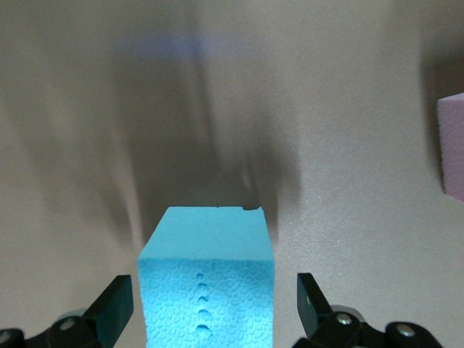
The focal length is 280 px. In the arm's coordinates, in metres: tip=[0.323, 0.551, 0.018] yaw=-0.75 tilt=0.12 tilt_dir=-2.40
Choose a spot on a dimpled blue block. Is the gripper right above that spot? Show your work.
Dimpled blue block: pixel (205, 264)
Where the gripper would land: (215, 277)
Error right in the image ≈ 0.000 m
Error up in the image ≈ 0.034 m
Image right, in the arm's axes = (cos(yaw), sin(yaw)) = (cos(-0.75), sin(-0.75)) = (0.732, -0.682)
Image up, in the arm's axes = (-sin(yaw), cos(yaw)) = (0.682, 0.732)
Move = error right × image right + error up × image up = 0.000 × (0.732, -0.682) + 0.034 × (0.682, 0.732) = (0.023, 0.025) m
Target = tip + move = (0.323, 0.551) + (0.023, 0.025) = (0.346, 0.576) m
Length of the move = √(0.023² + 0.025²) = 0.034 m
Lined up (within 0.02 m)? 0.034 ≥ 0.02, so no
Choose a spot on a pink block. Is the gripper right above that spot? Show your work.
Pink block: pixel (452, 105)
Where the gripper would land: (215, 277)
Error right in the image ≈ 0.131 m
Error up in the image ≈ 0.097 m
Image right, in the arm's axes = (cos(yaw), sin(yaw)) = (cos(-0.75), sin(-0.75)) = (0.732, -0.682)
Image up, in the arm's axes = (-sin(yaw), cos(yaw)) = (0.682, 0.732)
Move = error right × image right + error up × image up = 0.131 × (0.732, -0.682) + 0.097 × (0.682, 0.732) = (0.162, -0.018) m
Target = tip + move = (0.323, 0.551) + (0.162, -0.018) = (0.485, 0.533) m
Length of the move = √(0.162² + (-0.018)²) = 0.163 m
Lined up (within 0.02 m)? 0.163 ≥ 0.02, so no
